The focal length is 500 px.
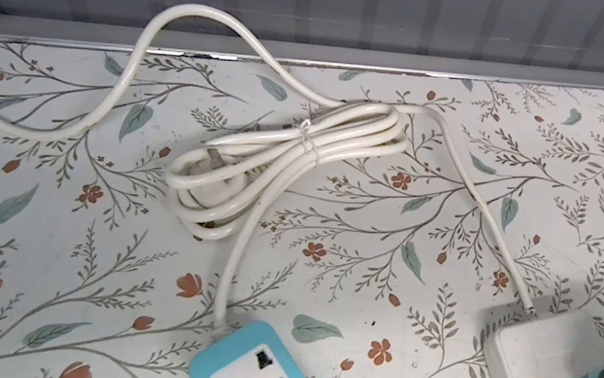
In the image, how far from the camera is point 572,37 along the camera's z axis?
483 millimetres

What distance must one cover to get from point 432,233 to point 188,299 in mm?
173

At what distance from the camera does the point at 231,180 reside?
35.9cm

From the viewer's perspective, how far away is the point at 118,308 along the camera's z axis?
13.43 inches

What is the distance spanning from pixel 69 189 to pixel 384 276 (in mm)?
210

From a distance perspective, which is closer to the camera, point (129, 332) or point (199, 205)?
point (129, 332)

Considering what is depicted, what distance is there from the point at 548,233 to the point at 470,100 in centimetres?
13.8

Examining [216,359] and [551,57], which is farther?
[551,57]

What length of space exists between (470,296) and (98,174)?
0.866 feet

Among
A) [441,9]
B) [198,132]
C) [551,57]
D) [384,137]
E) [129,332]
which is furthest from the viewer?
[551,57]

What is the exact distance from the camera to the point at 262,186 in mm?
359

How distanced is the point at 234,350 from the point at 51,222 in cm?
14.9

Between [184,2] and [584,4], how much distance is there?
1.164ft

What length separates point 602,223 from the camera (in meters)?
0.383

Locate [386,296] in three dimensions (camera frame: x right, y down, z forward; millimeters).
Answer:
(59, 70, 346)

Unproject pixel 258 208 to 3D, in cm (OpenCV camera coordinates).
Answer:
(-2.5, 1.4, 35.5)

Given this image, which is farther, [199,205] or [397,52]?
[397,52]

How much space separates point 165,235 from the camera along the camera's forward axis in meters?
0.369

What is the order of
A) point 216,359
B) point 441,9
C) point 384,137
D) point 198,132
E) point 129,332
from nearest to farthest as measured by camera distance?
1. point 216,359
2. point 129,332
3. point 384,137
4. point 198,132
5. point 441,9

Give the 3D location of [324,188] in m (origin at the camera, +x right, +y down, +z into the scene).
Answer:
(0.019, 0.001, 0.394)

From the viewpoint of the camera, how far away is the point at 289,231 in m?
0.373

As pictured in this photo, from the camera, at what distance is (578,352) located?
0.292m

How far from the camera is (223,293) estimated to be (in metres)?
0.332
